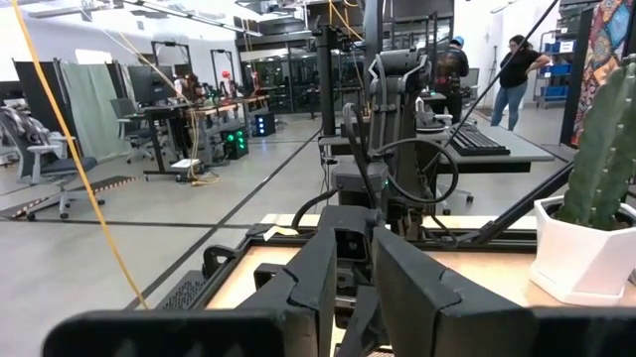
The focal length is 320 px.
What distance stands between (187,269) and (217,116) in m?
3.471

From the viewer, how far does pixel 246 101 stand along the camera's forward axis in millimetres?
5961

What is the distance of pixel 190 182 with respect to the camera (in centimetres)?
429.7

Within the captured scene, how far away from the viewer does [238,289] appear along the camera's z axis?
0.613 m

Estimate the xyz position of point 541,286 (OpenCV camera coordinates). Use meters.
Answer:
(0.379, 0.180, 0.546)

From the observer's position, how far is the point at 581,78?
14.028ft

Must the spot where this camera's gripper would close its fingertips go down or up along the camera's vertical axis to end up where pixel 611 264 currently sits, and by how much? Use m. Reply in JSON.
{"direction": "down", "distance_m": 0.103}

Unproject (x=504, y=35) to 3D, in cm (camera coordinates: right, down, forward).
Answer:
(297.5, -237.6, 515.0)

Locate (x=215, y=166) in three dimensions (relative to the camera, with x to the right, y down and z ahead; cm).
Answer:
(-164.5, -24.1, 500.6)

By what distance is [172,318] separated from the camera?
3.5cm

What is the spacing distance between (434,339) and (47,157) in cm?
457.8

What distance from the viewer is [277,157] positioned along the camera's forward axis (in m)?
5.344

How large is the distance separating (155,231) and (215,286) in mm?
2744

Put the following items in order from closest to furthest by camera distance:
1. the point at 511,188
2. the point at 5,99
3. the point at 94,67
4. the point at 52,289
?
the point at 52,289
the point at 511,188
the point at 5,99
the point at 94,67

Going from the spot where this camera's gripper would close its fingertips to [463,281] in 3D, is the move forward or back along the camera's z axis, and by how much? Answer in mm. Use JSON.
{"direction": "back", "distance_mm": 42}

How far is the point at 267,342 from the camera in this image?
36 mm

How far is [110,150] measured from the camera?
5.454 m

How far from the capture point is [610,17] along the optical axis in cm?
340.8

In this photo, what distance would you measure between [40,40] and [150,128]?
7.279 feet

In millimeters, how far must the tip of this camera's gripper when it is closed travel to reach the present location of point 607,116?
531

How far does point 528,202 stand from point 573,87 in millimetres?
5215

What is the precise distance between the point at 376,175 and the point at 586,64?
16.608 feet

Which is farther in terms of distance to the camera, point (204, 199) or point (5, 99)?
point (5, 99)

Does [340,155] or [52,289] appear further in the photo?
[52,289]

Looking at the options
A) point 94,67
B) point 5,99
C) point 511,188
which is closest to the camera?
point 511,188

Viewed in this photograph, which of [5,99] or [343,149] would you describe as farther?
[5,99]

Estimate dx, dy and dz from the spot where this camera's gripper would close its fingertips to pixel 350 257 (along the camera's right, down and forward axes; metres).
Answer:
(0.019, 0.055, 0.205)
